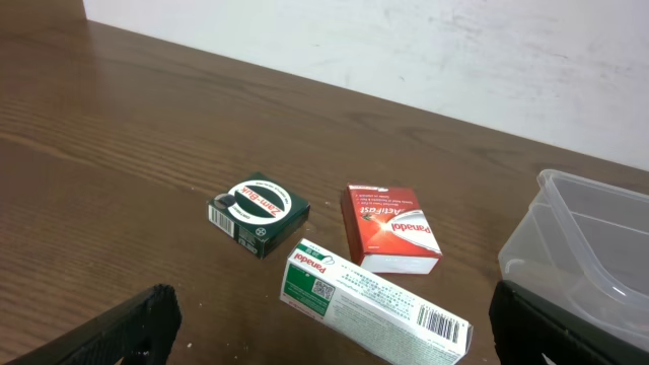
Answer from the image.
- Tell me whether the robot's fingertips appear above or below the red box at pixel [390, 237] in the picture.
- below
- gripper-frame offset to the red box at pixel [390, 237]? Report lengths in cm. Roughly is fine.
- 5 centimeters to the right; 9 centimeters down; 16 centimeters forward
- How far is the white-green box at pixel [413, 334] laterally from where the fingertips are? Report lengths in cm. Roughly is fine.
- 5 centimeters to the right
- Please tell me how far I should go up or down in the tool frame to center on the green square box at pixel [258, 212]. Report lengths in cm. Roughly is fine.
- 7 centimeters down
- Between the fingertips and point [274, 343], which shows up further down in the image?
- point [274, 343]
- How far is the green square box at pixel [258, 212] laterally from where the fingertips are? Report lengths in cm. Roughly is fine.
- 6 centimeters to the left
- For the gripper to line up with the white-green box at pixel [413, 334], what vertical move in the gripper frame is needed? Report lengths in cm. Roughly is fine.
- 10 centimeters down
